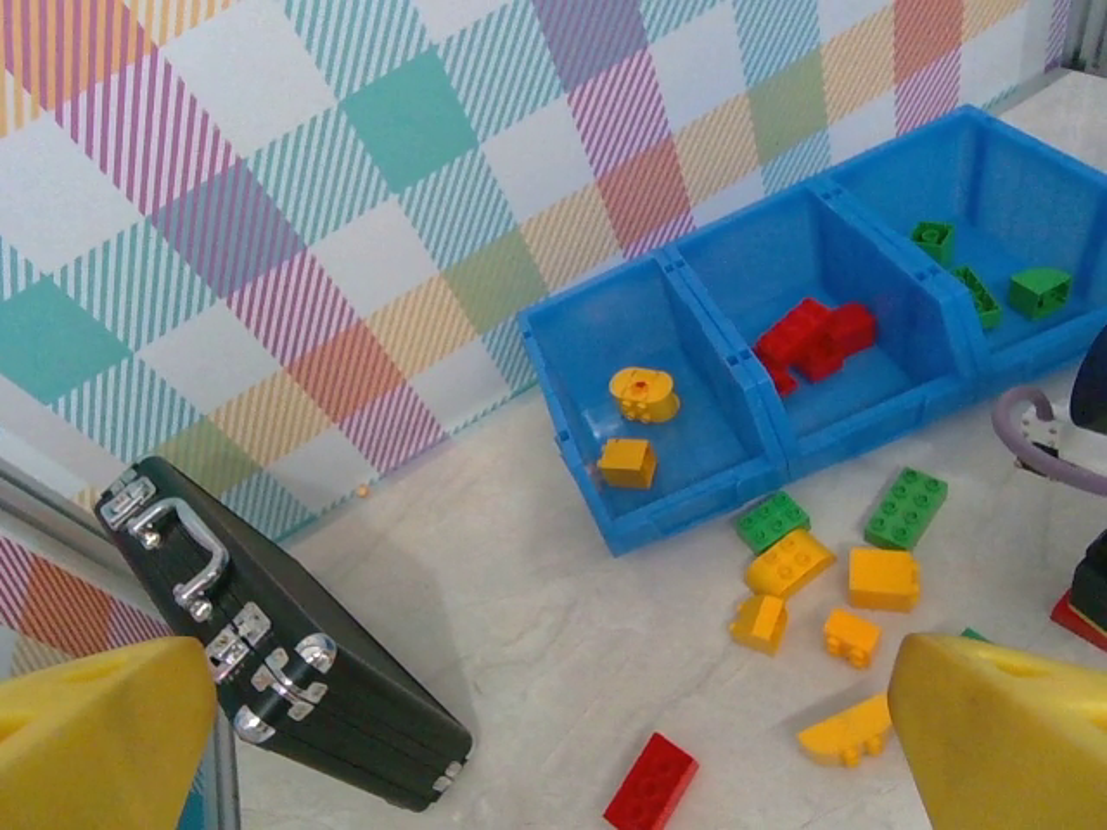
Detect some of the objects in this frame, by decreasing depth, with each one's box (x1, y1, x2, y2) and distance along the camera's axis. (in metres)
1. yellow toy brick: [609, 367, 680, 424]; 0.637 m
2. green toy brick: [912, 221, 955, 268]; 0.617 m
3. red toy brick: [796, 341, 844, 384]; 0.600 m
4. red toy brick: [829, 303, 877, 356]; 0.598 m
5. red toy brick: [756, 297, 832, 367]; 0.596 m
6. yellow toy brick: [598, 437, 657, 489]; 0.594 m
7. green toy brick: [953, 266, 1001, 330]; 0.574 m
8. green toy brick: [1008, 268, 1072, 320]; 0.549 m
9. green toy brick: [735, 491, 811, 555]; 0.531 m
10. yellow toy brick: [745, 529, 835, 600]; 0.502 m
11. green toy brick: [865, 469, 948, 550]; 0.497 m
12. yellow toy brick: [730, 595, 787, 655]; 0.470 m
13. yellow toy brick: [849, 548, 920, 612]; 0.460 m
14. yellow toy brick: [823, 609, 882, 669]; 0.443 m
15. red toy brick: [604, 733, 699, 830]; 0.439 m
16. yellow toy brick: [797, 693, 893, 768]; 0.410 m
17. black case: [95, 456, 472, 811]; 0.360 m

